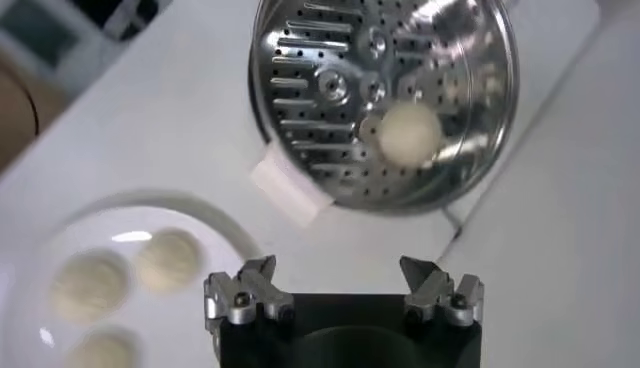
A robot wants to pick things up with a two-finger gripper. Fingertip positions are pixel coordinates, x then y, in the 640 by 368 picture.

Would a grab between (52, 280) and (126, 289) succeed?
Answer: Yes

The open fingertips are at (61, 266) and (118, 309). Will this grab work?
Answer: Yes

